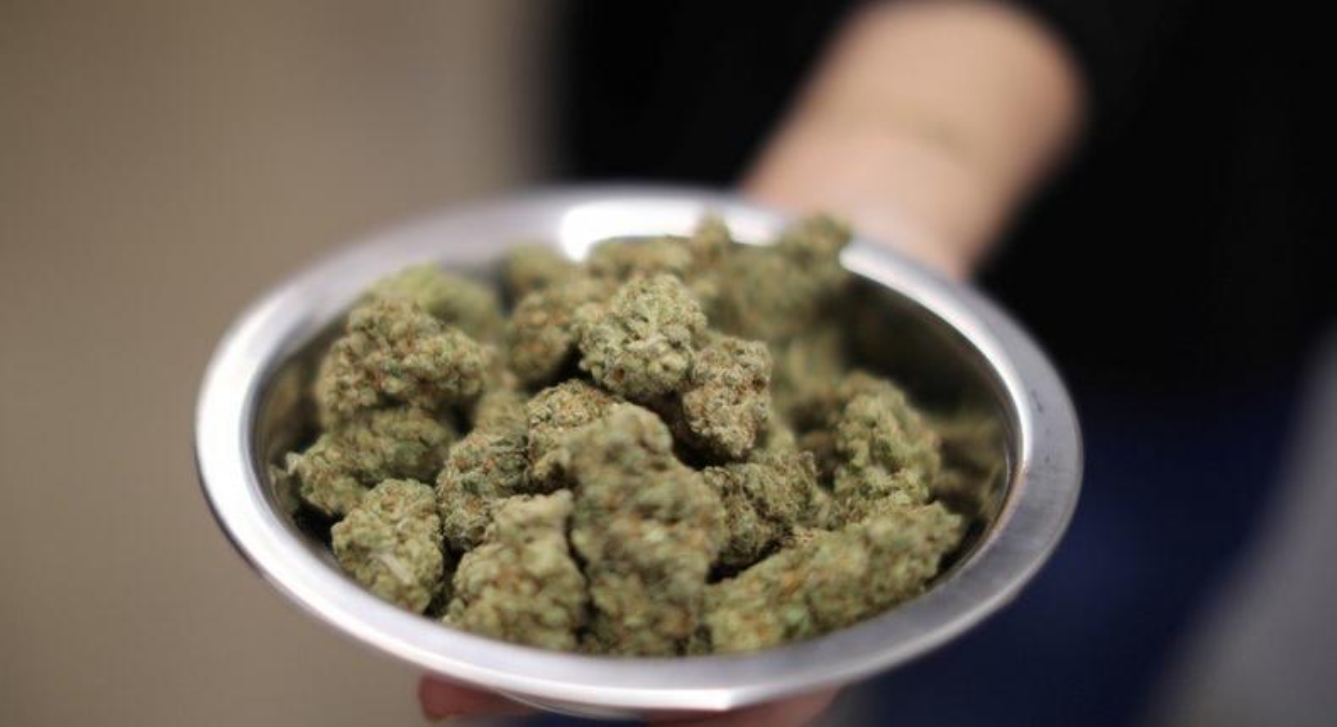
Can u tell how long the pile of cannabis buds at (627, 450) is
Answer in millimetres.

Around 123 mm, longest side.

